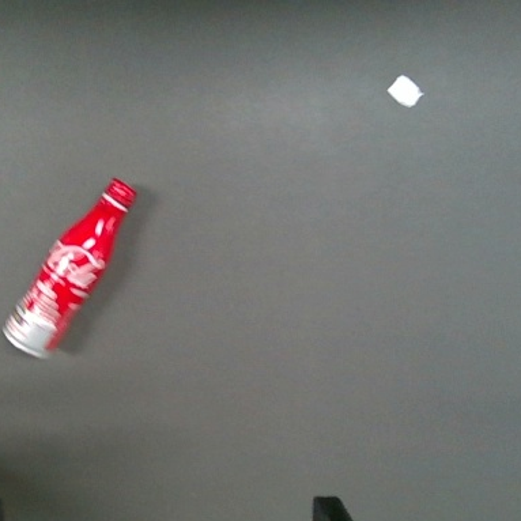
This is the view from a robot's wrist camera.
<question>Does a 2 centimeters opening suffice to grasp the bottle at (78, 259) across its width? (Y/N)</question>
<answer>N</answer>
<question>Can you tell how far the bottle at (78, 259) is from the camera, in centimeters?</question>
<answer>49.0</answer>
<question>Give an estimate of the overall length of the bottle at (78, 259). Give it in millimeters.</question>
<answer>185</answer>
